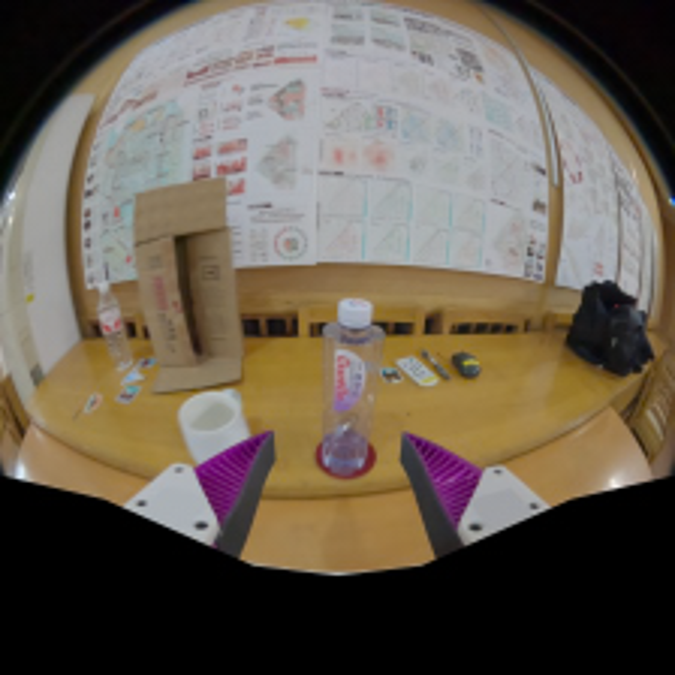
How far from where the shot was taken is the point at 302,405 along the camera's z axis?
18.33 inches

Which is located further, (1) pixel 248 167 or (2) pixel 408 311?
(2) pixel 408 311

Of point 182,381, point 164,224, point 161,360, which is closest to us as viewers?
point 164,224

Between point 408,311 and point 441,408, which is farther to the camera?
point 408,311

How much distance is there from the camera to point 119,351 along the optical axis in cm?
48.0

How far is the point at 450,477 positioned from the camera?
0.325 ft

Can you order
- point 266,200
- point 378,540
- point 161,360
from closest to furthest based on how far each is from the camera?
point 378,540 < point 161,360 < point 266,200

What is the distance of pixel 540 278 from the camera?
0.74 meters

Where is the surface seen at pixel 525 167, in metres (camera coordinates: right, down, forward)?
(0.631, -0.569, 0.555)

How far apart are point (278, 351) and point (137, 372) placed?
37.8 centimetres

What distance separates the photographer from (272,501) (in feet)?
1.06

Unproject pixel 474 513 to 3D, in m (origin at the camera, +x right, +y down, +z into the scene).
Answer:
(0.048, 0.063, 0.067)

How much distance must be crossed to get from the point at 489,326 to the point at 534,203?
491 mm

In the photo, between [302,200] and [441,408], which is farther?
[302,200]

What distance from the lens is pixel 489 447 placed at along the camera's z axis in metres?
0.36

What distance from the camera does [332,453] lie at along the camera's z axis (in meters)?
0.31

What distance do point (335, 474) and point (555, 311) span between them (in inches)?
42.45

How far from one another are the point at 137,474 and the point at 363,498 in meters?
0.38

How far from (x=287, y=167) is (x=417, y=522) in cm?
76.9

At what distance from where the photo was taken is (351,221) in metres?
0.63

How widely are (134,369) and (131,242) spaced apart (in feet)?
1.27

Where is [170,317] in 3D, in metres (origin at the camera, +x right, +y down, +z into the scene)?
(-0.356, -0.040, 0.478)

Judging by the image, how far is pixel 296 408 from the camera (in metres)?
0.46
